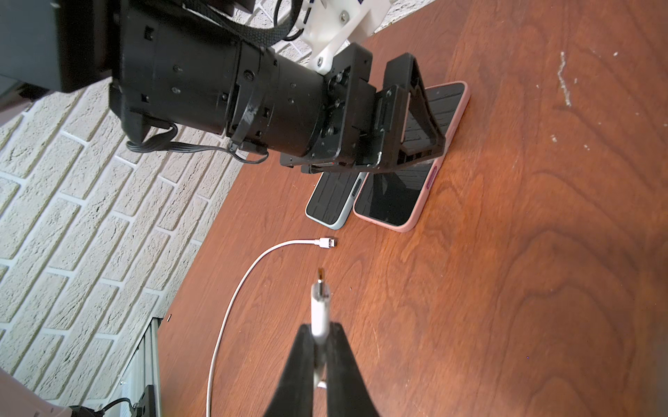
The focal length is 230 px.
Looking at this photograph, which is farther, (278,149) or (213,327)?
(213,327)

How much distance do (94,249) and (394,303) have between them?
2.208 ft

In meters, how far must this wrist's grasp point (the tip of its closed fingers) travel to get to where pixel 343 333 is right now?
0.01

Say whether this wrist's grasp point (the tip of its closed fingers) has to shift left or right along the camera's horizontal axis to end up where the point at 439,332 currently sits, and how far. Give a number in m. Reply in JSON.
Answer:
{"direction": "right", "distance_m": 0.079}

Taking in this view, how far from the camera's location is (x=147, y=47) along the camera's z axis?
119 millimetres

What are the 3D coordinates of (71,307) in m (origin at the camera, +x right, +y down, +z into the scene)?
(-0.564, 0.215, 0.523)

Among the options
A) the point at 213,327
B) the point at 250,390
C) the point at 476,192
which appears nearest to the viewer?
the point at 476,192

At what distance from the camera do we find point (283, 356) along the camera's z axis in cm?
25.2

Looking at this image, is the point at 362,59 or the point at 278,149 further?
the point at 278,149

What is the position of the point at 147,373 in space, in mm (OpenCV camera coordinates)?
(-371, 331, 493)

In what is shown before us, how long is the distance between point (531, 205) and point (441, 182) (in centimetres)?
6.6

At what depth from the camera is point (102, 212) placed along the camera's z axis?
1.746 ft

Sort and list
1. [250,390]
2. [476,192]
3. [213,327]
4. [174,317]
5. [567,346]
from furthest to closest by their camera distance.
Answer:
1. [174,317]
2. [213,327]
3. [250,390]
4. [476,192]
5. [567,346]

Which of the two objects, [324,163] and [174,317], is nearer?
[324,163]

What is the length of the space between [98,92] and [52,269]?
0.37 m

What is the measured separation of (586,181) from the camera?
0.461 feet

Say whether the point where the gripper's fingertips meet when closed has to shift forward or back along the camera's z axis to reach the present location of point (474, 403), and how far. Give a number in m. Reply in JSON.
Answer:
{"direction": "forward", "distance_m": 0.038}

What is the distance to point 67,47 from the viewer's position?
103 mm

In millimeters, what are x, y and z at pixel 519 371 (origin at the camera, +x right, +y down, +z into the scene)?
(106, 84, 126)

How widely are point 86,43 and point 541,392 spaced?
0.27 m

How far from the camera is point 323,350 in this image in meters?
0.08

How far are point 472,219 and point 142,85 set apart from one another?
228 millimetres

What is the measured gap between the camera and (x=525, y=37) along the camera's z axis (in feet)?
0.69

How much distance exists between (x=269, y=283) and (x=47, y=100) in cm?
57.0

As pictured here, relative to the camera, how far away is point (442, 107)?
23.1 cm

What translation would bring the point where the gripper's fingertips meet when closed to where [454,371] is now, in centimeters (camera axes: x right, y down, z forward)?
(8.1, 4.6, 5.0)

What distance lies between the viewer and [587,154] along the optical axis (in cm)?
14.5
